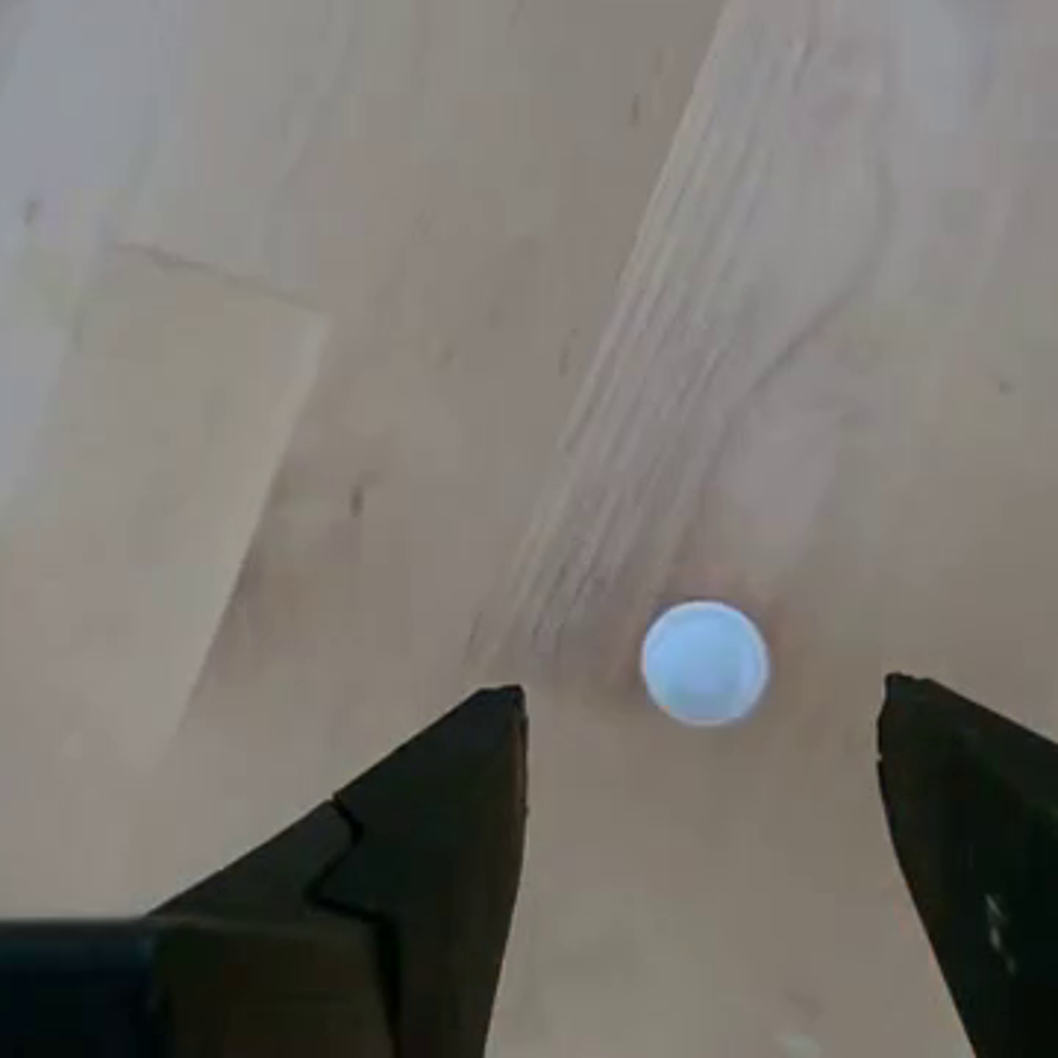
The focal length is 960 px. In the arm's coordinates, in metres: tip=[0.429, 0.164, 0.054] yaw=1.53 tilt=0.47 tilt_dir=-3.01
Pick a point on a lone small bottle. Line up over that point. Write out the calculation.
Lone small bottle: pixel (706, 662)
Going straight down, the gripper lands at: (695, 698)
Error right in the picture ≈ 0.002 m
Error up in the picture ≈ 0.005 m
Picture right, in the arm's axes = (cos(yaw), sin(yaw)) = (cos(1.53), sin(1.53)) = (0.041, 0.999)
Picture up, in the arm's axes = (-sin(yaw), cos(yaw)) = (-0.999, 0.041)
Move = error right × picture right + error up × picture up = 0.002 × (0.041, 0.999) + 0.005 × (-0.999, 0.041) = (-0.005, 0.002) m
New position = tip + move = (0.429, 0.164) + (-0.005, 0.002) = (0.424, 0.166) m
Distance to move = √((-0.005)² + 0.002²) = 0.005 m
Already lined up (within 0.02 m)? 0.005 < 0.02, so yes
